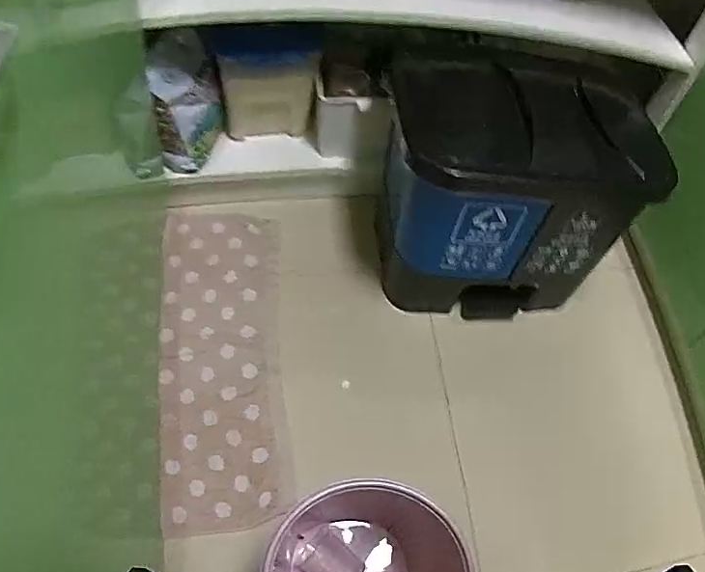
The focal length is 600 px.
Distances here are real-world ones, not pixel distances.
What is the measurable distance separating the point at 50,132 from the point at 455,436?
731 mm

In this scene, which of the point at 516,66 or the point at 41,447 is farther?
the point at 516,66

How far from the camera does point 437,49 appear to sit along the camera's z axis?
0.864 m

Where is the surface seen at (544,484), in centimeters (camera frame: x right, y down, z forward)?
(30.6, 31.1, 87.4)

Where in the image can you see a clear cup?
[330, 555]

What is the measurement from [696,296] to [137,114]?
0.966 m

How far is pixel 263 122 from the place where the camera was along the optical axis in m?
1.064

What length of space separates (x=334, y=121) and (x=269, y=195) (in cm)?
20.1

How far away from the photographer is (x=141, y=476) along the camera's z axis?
0.686m

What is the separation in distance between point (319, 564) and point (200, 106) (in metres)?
0.749

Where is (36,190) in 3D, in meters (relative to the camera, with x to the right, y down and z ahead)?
(-0.230, -0.080, 0.391)

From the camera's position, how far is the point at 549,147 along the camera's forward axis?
75.4 cm

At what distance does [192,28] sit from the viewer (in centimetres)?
94.9

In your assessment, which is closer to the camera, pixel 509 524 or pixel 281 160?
pixel 509 524

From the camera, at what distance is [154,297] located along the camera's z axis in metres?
0.886

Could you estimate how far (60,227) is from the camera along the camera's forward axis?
0.453 m

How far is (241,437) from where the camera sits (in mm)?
874

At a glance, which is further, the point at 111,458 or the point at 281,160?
the point at 281,160
